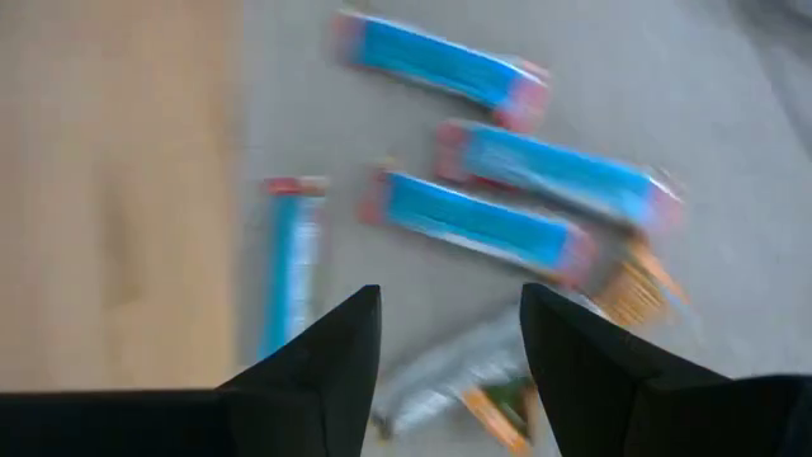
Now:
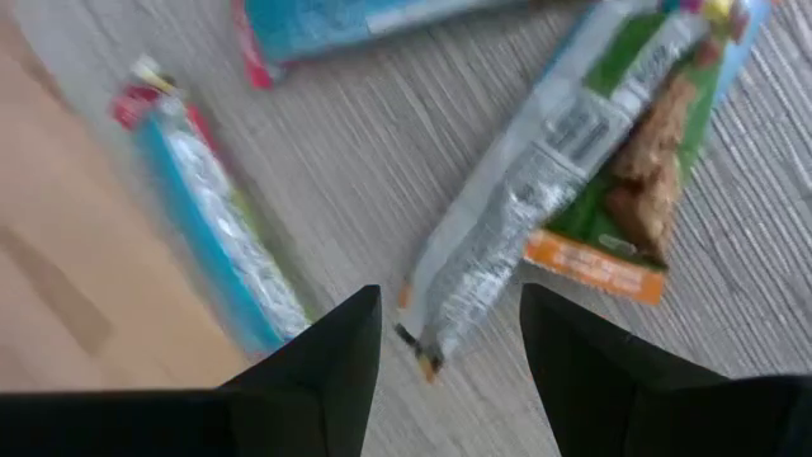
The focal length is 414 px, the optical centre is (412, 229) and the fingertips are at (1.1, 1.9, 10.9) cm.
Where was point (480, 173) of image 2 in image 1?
[462, 338]
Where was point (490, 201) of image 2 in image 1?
[460, 355]
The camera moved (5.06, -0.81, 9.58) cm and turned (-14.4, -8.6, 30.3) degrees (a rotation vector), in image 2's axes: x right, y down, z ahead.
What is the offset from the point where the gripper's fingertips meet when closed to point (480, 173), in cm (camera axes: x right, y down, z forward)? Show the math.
Same point in image 1: (462, 338)
Lens distortion: small
Without the rotation = (462, 338) rotated by (14.4, 8.6, -30.3) degrees = (544, 181)
Parallax in x = 544 - 480 = 64 px
Pixels from centre = 544 - 412 = 132 px
Depth = (focal length * move right - pixels from centre * move ahead) / parallax = (414 * 5.06 - 132 * 9.58) / 64 = (2094.84 - 1264.56) / 64 = 830.28 / 64 = 13.0 cm
Right of the camera = (x - centre x) * depth / focal length = (480 - 412) * 13.0 / 414 = 2.1 cm
Down from the camera = (y - centre y) * depth / focal length = (173 - 229) * 13.0 / 414 = -1.8 cm
From the fingertips = (right, down, depth) - fingertips = (2.1, -1.8, 13.0) - (1.1, 1.9, 10.9) = (1.0, -3.7, 2.1) cm
Between the fingers? no
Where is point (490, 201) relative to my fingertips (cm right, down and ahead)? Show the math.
Same point in image 1: (460, 355)
Lens distortion: small
Without the rotation = (460, 355) rotated by (14.4, 8.6, -30.3) degrees = (550, 197)
Parallax in x = 550 - 490 = 60 px
Pixels from centre = 550 - 412 = 138 px
Depth = (focal length * move right - pixels from centre * move ahead) / parallax = (414 * 5.06 - 138 * 9.58) / 60 = (2094.84 - 1322.04) / 60 = 772.8 / 60 = 12.9 cm
Right of the camera = (x - centre x) * depth / focal length = (490 - 412) * 12.9 / 414 = 2.4 cm
Down from the camera = (y - centre y) * depth / focal length = (201 - 229) * 12.9 / 414 = -0.9 cm
From the fingertips = (right, down, depth) - fingertips = (2.4, -0.9, 12.9) - (1.1, 1.9, 10.9) = (1.3, -2.8, 2.0) cm
Between the fingers? no
